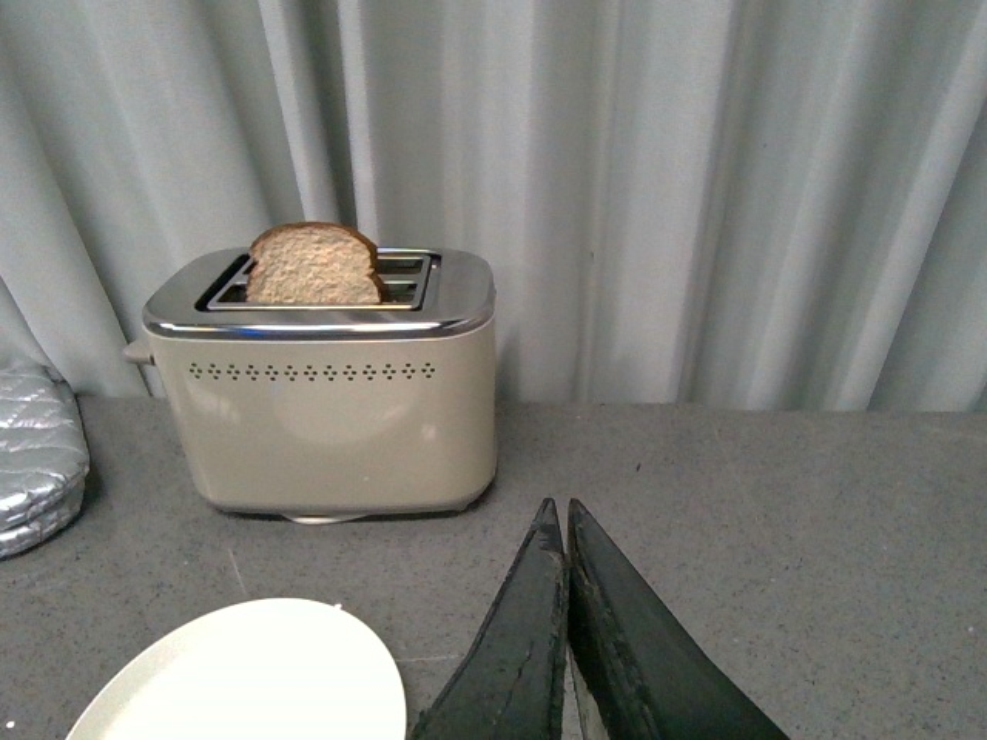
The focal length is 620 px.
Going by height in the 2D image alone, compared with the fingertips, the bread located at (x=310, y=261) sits higher.
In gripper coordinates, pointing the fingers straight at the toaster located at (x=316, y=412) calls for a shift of 135 millimeters to the left and 171 millimeters down.
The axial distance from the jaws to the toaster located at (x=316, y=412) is 290 millimeters.
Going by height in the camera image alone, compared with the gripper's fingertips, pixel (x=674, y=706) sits lower.
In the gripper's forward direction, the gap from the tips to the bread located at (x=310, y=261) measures 350 millimeters.
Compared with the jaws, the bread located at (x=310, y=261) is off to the left.
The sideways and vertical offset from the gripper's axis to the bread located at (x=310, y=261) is 142 millimeters to the left and 80 millimeters down.
